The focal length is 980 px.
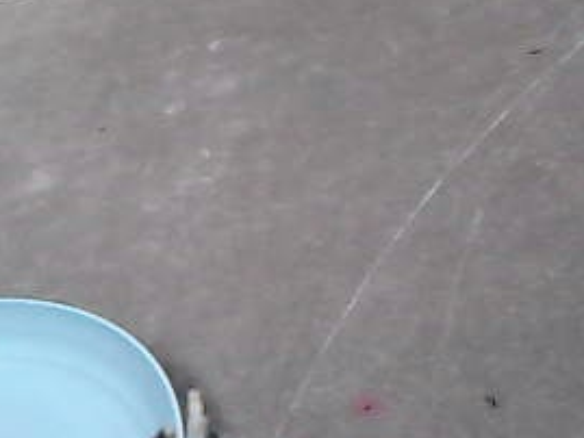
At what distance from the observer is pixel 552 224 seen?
37.4cm

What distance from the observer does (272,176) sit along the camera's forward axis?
44.4cm

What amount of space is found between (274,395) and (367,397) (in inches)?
1.21

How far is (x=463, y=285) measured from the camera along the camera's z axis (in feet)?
1.157

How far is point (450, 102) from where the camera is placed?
472mm

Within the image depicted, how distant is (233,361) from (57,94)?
0.964 feet

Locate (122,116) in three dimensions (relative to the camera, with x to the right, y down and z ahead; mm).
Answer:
(-93, -57, 532)

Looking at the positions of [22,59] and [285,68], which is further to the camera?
[22,59]

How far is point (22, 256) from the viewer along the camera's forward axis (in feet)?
1.388

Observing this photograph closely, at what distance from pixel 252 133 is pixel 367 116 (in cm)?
5.6

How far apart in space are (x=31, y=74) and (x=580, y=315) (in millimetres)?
402

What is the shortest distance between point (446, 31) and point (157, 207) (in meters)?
0.200

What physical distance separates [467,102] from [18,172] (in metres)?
0.226

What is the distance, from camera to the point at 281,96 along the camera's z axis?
1.691 feet

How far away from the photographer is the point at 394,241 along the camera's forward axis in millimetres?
383

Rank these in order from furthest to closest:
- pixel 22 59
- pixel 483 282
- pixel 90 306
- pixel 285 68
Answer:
pixel 22 59
pixel 285 68
pixel 90 306
pixel 483 282

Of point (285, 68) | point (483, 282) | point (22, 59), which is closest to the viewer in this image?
point (483, 282)

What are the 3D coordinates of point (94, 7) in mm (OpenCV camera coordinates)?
(-143, -153, 704)

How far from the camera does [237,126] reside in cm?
49.4

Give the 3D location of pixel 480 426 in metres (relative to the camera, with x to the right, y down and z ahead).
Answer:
(0.055, 0.061, 0.294)

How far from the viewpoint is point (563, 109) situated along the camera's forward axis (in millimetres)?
446

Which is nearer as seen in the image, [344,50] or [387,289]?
[387,289]
